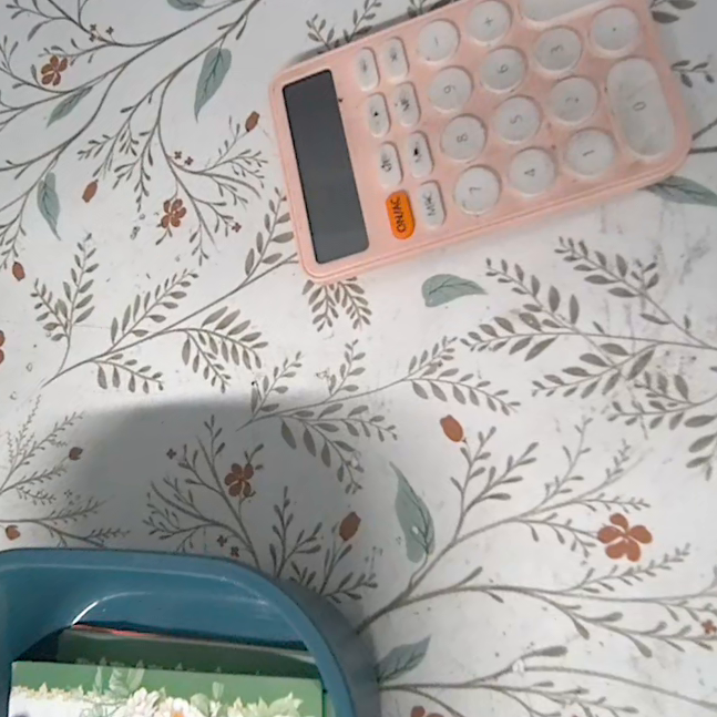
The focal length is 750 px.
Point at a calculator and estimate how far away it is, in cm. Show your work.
Pixel: (502, 112)
Endpoints: (286, 183), (663, 50)
Size in pixels = sqrt((663 - 286)^2 + (183 - 50)^2) = 400 px
Physical size: about 14.1 cm
Depth = focal length * physical size / size in pixels = 750 * 14.1 / 400 = 26.4 cm
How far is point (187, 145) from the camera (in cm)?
33.3
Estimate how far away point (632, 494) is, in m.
0.244
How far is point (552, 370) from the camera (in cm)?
26.0
